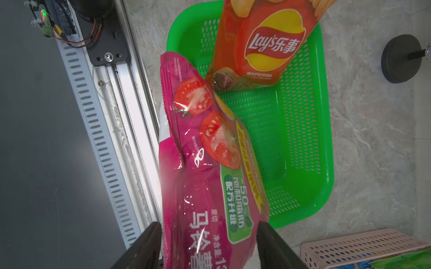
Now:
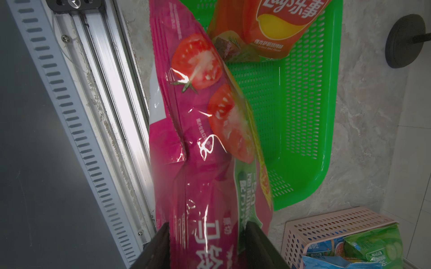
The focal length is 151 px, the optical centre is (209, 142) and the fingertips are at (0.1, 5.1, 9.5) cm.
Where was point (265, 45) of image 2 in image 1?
[256, 75]
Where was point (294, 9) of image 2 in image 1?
[275, 47]
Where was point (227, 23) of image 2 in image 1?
[222, 62]
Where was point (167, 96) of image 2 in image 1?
[171, 121]
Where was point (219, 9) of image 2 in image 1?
[216, 52]
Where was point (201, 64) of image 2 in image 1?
[195, 97]
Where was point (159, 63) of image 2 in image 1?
[165, 99]
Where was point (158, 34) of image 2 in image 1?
[165, 79]
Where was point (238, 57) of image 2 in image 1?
[235, 86]
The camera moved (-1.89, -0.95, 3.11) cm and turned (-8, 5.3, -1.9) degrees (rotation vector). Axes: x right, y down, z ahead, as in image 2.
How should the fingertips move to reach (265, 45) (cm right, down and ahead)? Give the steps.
Match in image 1: (256, 75)
Lens distortion: small, but non-square pixels can throw off triangulation
Estimated depth ≈ 22.1 cm
Right of the camera ≈ 8.4 cm
Down from the camera ≈ -13.4 cm
From the fingertips = (right, down, depth) - fingertips = (8.4, -13.4, 22.1) - (0.1, 5.1, 9.5) = (8.3, -18.5, 12.6) cm
Between the fingers? no
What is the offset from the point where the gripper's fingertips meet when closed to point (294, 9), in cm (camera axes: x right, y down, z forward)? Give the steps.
Match in image 1: (275, 47)
Lens distortion: small
Corrected for the turn = (275, 47) rotated by (8, -5.3, 1.9) degrees = (268, 21)
Disparity in x = 268 - 294 = -26 px
Pixels from centre = 268 - 209 = 59 px
Depth = (focal length × move right - pixels from centre × move ahead) / disparity = (151 × (-1.89) - 59 × 3.11) / (-26) = (-285.39 - 183.49) / (-26) = -468.88 / (-26) = 18.0 cm
Right of the camera ≈ 10.2 cm
Down from the camera ≈ -14.9 cm
From the fingertips = (right, down, depth) - fingertips = (10.2, -14.9, 18.0) - (0.1, 5.1, 9.5) = (10.1, -20.0, 8.5) cm
Between the fingers? no
